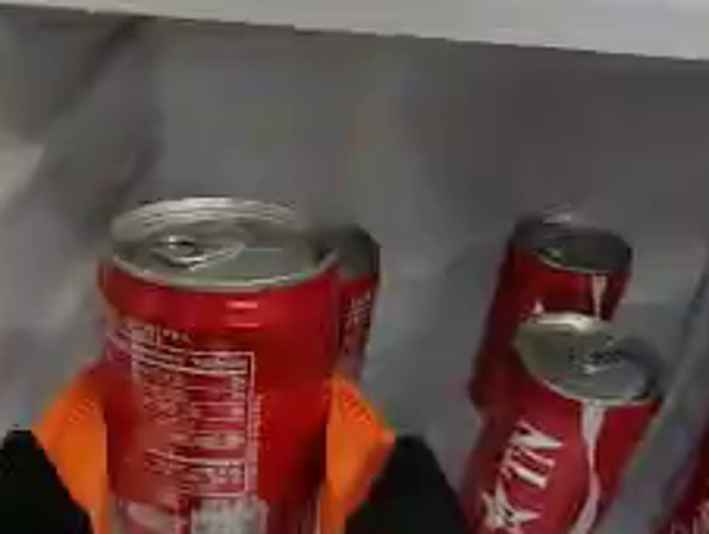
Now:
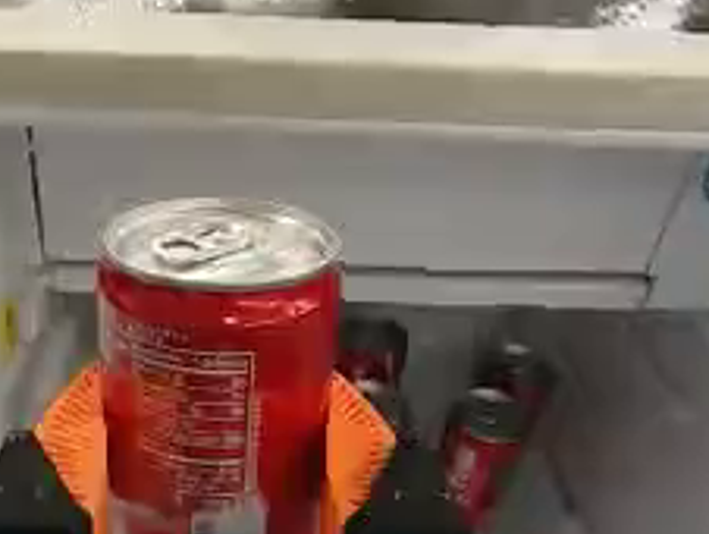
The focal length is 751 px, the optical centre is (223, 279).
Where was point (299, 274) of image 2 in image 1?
moved
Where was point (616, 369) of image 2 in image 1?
out of view
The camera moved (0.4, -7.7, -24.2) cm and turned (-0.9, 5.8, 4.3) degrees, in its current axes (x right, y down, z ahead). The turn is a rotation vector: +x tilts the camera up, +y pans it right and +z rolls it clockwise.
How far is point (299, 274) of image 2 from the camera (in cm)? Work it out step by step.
Match in image 1: it moved, so can't triangulate
Estimated depth ≈ 15.5 cm
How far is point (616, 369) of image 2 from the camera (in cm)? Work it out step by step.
Match in image 1: out of view, so can't triangulate
Estimated depth ≈ 53.6 cm
